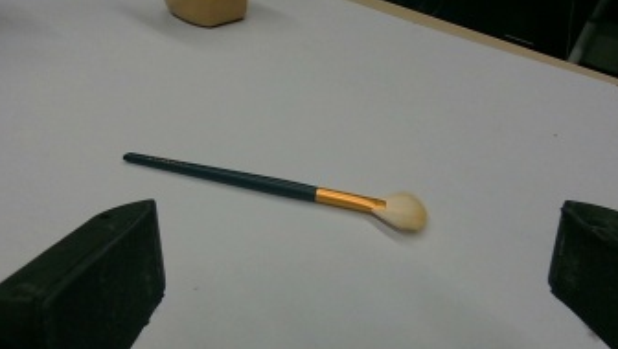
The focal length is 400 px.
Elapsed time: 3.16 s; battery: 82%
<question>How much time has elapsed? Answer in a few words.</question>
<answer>3.16 s</answer>
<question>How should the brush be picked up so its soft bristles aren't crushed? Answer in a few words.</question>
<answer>Grip it gently by the handle.</answer>
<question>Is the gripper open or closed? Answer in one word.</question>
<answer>Open</answer>
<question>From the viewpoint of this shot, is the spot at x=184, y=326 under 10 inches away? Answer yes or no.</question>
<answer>yes</answer>
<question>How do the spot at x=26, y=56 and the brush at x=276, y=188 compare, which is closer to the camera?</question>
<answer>Pretty sure it's the brush at x=276, y=188.</answer>
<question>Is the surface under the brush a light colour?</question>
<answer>Yes, the surface is a light colour.</answer>
